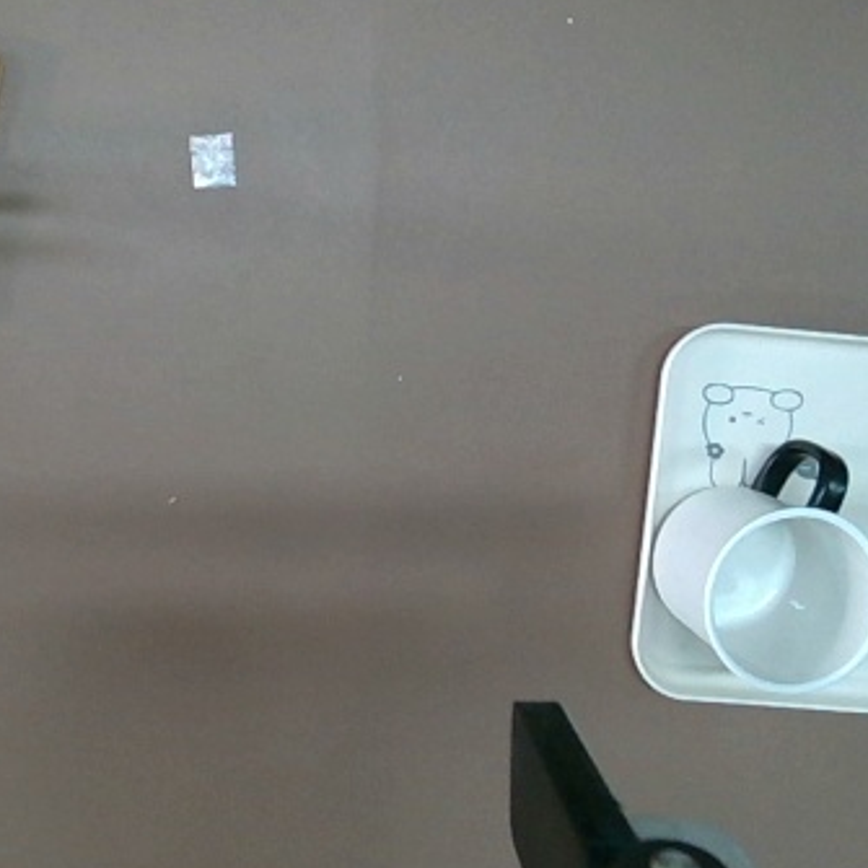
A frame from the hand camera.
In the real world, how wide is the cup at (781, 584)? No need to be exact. 97 mm.
